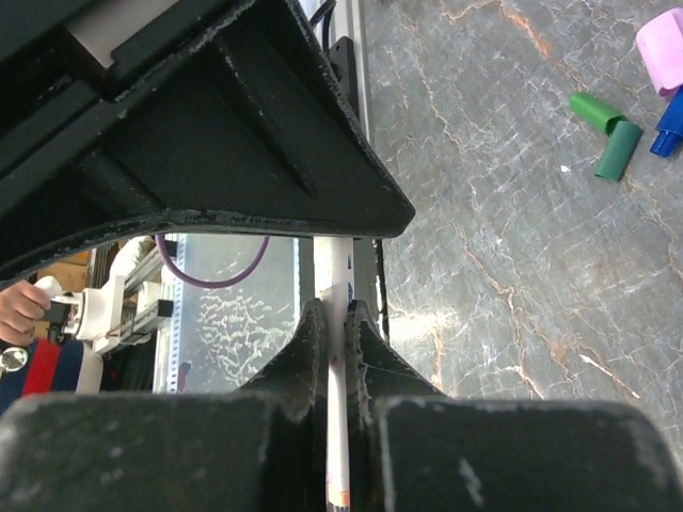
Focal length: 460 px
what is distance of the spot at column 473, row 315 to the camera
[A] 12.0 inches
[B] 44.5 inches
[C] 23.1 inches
[A] 12.0 inches
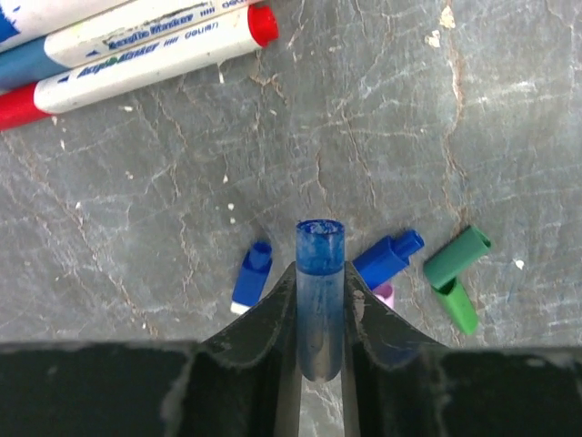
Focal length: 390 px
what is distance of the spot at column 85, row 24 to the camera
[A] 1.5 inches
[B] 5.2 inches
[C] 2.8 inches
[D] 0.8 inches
[B] 5.2 inches
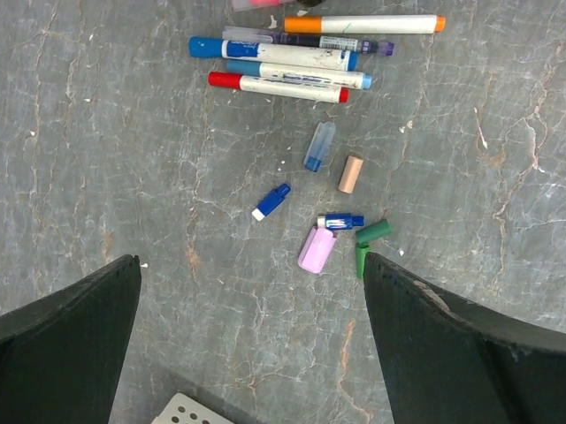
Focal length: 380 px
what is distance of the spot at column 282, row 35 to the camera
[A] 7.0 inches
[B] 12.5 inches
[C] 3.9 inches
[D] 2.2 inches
[B] 12.5 inches
